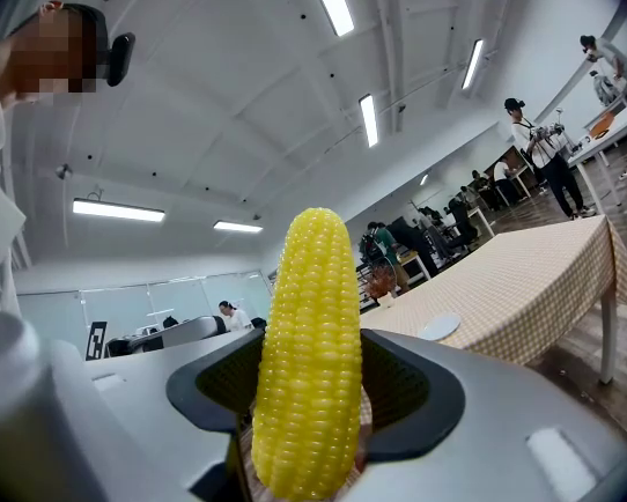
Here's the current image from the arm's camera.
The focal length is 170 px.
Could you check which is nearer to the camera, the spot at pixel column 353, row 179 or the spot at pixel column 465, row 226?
the spot at pixel column 465, row 226

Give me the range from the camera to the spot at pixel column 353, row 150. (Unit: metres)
4.07 m

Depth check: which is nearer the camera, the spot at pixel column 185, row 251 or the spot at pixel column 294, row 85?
the spot at pixel column 294, row 85

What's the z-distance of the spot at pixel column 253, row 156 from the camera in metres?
2.94 m

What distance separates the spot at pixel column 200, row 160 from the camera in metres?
2.40 m

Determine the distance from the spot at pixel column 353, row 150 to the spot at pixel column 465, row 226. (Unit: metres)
3.15 m

